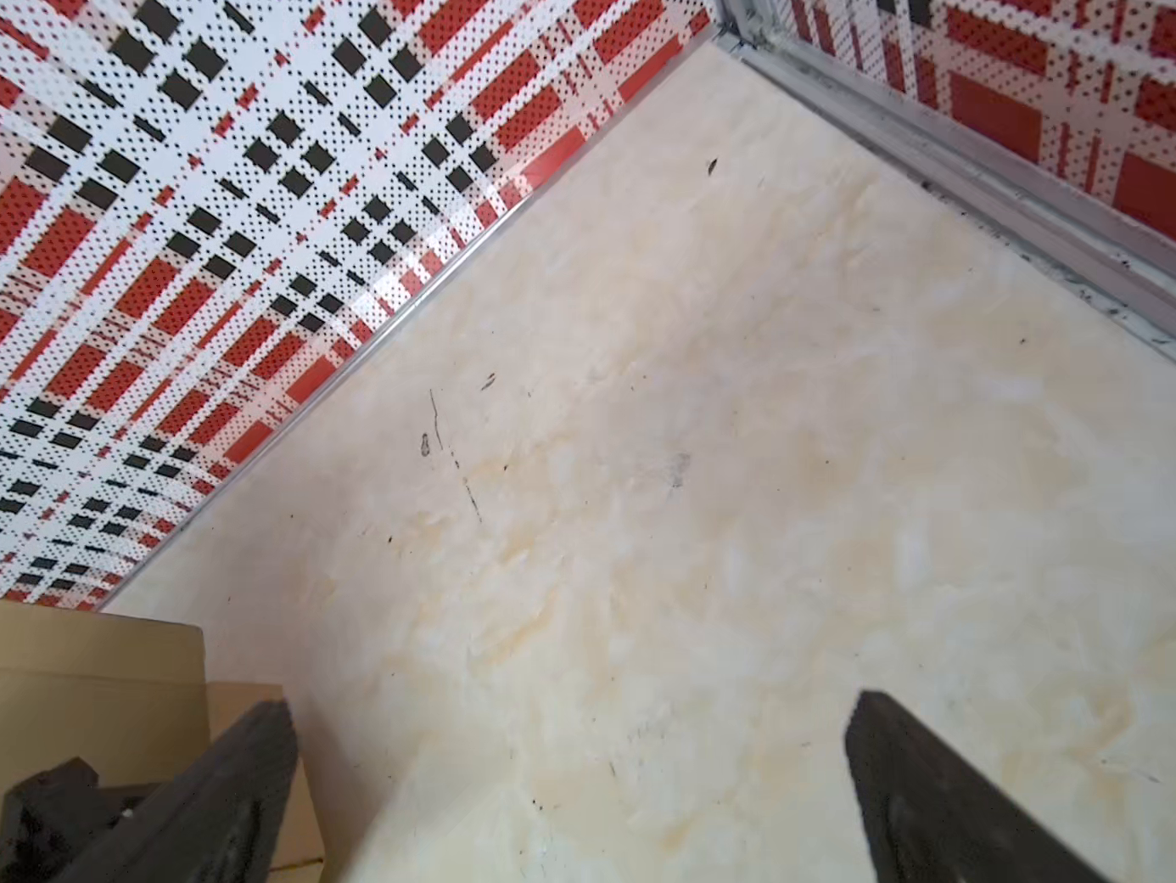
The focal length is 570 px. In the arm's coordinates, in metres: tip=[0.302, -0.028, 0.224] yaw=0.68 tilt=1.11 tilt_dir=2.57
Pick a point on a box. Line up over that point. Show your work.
Box: pixel (36, 686)
Spot straight below the gripper: (822, 768)
Error right in the image ≈ -0.378 m
Error up in the image ≈ 0.041 m
Image right, in the arm's axes = (cos(yaw), sin(yaw)) = (cos(0.68), sin(0.68)) = (0.778, 0.629)
Image up, in the arm's axes = (-sin(yaw), cos(yaw)) = (-0.629, 0.778)
Move = error right * image right + error up * image up = -0.378 * (0.778, 0.629) + 0.041 * (-0.629, 0.778) = (-0.320, -0.206) m
Target = tip + move = (0.302, -0.028) + (-0.320, -0.206) = (-0.018, -0.234) m
Length of the move = sqrt((-0.320)^2 + (-0.206)^2) = 0.381 m
Lined up already (within 0.02 m)? 0.381 >= 0.02, so no
